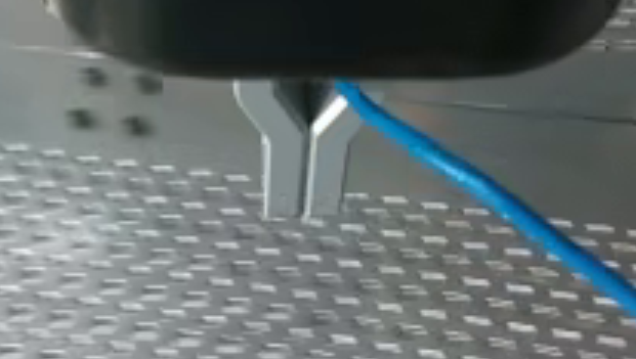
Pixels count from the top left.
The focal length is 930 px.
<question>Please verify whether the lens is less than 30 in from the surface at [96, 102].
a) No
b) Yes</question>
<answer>b)</answer>
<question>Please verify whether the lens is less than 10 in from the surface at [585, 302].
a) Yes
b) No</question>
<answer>b)</answer>
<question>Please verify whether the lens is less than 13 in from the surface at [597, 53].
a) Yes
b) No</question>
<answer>b)</answer>
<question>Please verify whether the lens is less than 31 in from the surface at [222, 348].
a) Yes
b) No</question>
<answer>a)</answer>
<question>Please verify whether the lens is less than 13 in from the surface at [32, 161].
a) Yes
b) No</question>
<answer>b)</answer>
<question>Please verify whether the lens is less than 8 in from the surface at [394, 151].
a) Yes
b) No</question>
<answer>b)</answer>
